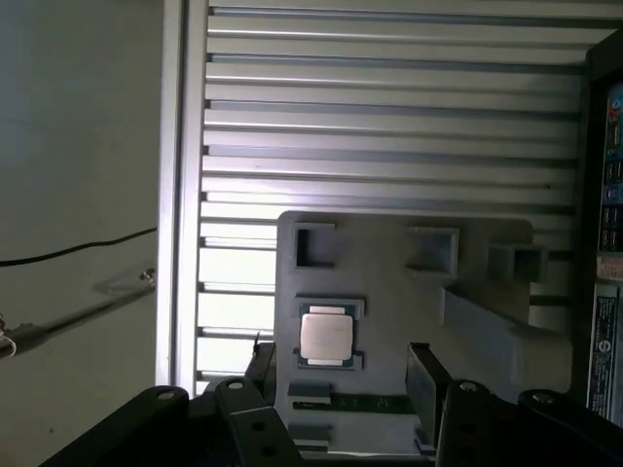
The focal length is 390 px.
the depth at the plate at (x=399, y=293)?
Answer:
Around 0.327 meters.
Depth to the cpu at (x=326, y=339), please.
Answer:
Around 0.315 meters.
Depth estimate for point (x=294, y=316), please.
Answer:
Around 0.324 meters.
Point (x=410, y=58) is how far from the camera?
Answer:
Around 0.326 meters.
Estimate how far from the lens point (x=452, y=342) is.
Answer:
Around 0.329 meters.
